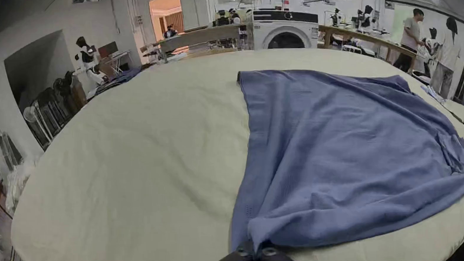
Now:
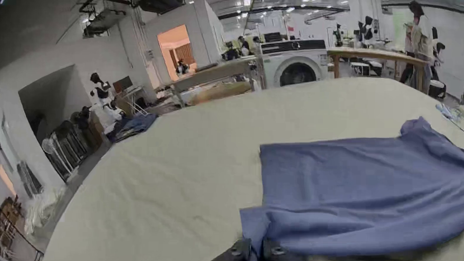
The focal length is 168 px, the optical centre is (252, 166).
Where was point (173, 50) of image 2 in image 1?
[163, 17]
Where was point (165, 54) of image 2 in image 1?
[155, 21]
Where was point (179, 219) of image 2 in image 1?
[147, 135]
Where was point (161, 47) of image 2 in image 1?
[152, 14]
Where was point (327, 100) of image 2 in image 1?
[312, 60]
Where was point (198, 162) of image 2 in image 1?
[176, 94]
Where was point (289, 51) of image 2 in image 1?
[281, 20]
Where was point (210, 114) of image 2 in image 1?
[194, 65]
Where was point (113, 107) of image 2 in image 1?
[97, 72]
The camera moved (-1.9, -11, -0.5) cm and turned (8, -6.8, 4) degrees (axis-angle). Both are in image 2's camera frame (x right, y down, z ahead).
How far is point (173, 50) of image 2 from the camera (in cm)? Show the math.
Match in image 1: (163, 17)
Lens distortion: too large to triangulate
Depth ~ 473.8 cm
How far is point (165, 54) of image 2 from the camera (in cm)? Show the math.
Match in image 1: (155, 21)
Lens distortion: too large to triangulate
Depth ~ 474.1 cm
